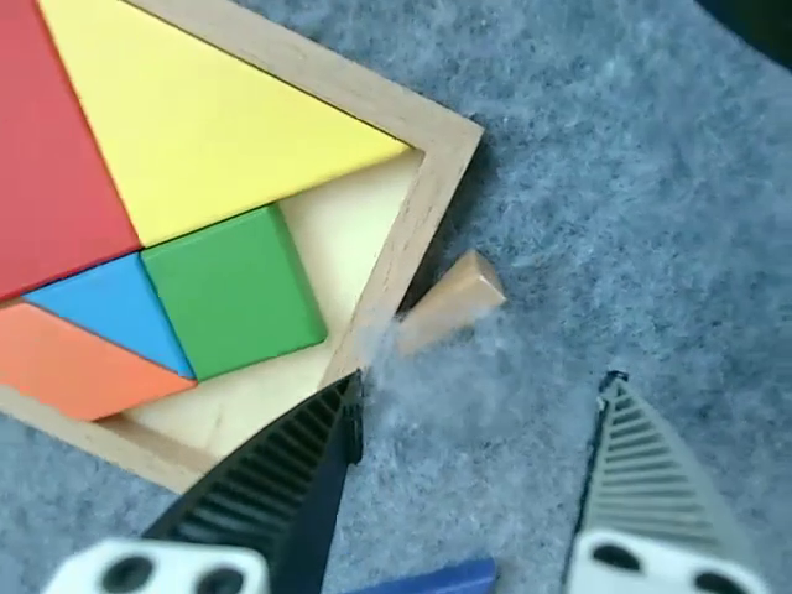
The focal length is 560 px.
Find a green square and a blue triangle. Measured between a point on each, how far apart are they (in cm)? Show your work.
Green square: pixel (233, 291), depth ≈ 13.4 cm
Blue triangle: pixel (109, 309), depth ≈ 13.9 cm
Gap across the image ≈ 3.2 cm
Depth gap = 13.9 − 13.4 = 0.5 cm
Straight-line distance = √(gap across the image² + depth gap²) = √(3.2² + 0.5²) = 3.2 cm
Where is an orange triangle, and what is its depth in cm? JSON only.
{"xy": [74, 365], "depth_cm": 14.5}
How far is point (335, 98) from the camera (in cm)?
12.2
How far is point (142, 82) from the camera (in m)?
0.12
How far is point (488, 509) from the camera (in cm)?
15.6
